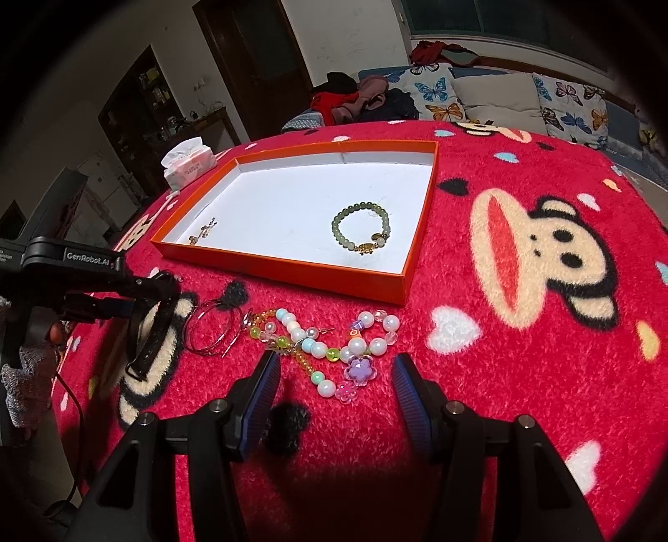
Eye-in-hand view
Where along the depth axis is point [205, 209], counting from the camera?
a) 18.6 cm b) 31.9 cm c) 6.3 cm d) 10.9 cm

b) 31.9 cm

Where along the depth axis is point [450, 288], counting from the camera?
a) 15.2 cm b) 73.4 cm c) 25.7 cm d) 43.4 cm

a) 15.2 cm

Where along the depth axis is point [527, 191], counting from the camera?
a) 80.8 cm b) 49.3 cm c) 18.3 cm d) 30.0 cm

c) 18.3 cm

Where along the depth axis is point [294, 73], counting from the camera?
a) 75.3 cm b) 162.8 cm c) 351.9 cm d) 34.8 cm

b) 162.8 cm

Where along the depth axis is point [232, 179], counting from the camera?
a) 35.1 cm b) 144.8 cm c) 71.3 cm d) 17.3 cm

a) 35.1 cm

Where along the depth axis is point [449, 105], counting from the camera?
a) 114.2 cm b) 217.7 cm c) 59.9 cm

a) 114.2 cm

